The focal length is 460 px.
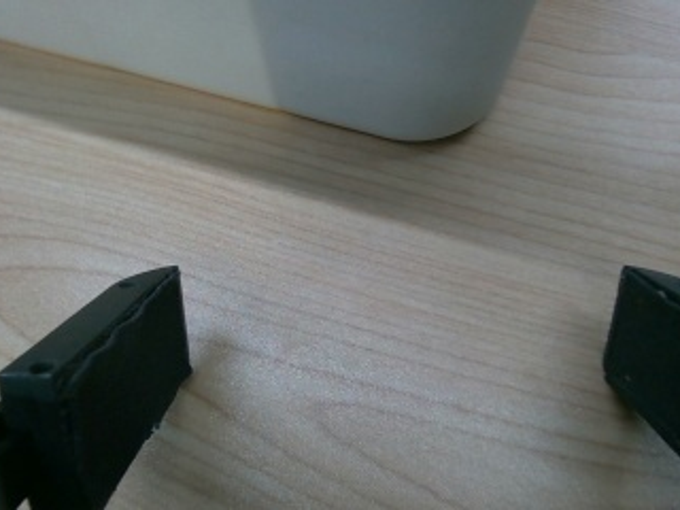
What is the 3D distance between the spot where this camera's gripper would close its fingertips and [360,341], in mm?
19

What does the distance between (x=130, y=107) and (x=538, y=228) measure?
0.393 ft

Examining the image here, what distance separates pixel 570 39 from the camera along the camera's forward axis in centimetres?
14.3

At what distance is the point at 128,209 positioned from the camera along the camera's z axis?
0.396 feet

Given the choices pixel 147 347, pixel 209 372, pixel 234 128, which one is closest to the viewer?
pixel 147 347

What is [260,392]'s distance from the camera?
9.6 centimetres

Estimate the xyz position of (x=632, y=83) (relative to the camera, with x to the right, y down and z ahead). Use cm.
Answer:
(8.6, -5.0, 13.2)

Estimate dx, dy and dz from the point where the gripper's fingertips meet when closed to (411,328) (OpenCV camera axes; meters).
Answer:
(0.003, 0.010, -0.011)

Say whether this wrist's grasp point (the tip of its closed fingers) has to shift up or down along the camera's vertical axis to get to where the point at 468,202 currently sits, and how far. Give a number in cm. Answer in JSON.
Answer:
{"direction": "up", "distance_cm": 2.0}

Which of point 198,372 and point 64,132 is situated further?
point 64,132

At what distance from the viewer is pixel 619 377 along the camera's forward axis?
8.7 cm

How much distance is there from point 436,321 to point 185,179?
0.075m

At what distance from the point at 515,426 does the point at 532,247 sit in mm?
42

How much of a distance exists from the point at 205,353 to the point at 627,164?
11.5 centimetres

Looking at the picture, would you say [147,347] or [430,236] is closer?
[147,347]

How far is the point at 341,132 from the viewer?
0.129 meters

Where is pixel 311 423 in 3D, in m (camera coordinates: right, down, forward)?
(-0.006, 0.034, 0.092)

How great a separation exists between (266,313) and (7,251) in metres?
0.069

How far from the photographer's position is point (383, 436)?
91 mm

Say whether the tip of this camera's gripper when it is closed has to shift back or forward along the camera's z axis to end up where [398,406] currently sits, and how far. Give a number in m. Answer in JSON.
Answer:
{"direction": "back", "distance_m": 0.019}

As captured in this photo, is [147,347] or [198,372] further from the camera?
[198,372]

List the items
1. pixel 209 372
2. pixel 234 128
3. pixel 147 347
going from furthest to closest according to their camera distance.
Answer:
pixel 234 128, pixel 209 372, pixel 147 347

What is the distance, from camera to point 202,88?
5.19 inches

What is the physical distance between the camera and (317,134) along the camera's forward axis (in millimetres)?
129

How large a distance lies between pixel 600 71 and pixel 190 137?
122mm

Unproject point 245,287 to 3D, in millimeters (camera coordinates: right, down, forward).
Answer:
(-22, 8, 108)

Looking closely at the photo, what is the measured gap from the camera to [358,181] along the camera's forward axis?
0.395 feet
